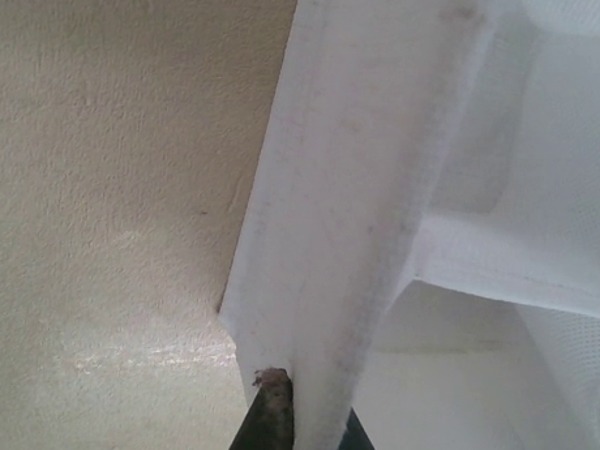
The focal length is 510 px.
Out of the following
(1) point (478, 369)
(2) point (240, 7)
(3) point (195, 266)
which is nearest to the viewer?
(2) point (240, 7)

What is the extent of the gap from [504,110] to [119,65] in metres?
0.12

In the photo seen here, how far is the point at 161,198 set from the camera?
5.56 inches

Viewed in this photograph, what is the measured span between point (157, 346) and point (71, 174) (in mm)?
59

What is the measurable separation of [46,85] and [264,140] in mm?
57

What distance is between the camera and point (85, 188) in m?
0.13

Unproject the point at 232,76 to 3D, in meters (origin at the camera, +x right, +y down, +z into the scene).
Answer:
(-0.018, -0.040, 0.135)

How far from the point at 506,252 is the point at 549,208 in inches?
0.87

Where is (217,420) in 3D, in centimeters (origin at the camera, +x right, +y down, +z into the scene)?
(-2.9, 6.7, 17.5)

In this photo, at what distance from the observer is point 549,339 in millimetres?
199

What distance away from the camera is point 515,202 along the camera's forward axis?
0.18 metres

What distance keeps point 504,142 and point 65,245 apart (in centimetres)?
14.1

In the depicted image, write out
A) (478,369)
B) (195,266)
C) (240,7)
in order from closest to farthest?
(240,7), (195,266), (478,369)

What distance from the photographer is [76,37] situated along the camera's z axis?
4.74 inches

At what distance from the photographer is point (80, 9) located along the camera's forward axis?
11.8cm

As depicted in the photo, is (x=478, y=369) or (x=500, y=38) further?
(x=478, y=369)

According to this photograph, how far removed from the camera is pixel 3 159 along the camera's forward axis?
0.411ft

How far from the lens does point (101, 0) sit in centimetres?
11.9

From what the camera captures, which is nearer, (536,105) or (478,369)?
(536,105)

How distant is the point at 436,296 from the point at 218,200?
0.283ft

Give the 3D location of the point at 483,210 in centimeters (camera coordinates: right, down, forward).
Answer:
(6.3, -0.5, 17.7)

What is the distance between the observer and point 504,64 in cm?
16.2

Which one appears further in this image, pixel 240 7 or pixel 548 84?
pixel 548 84
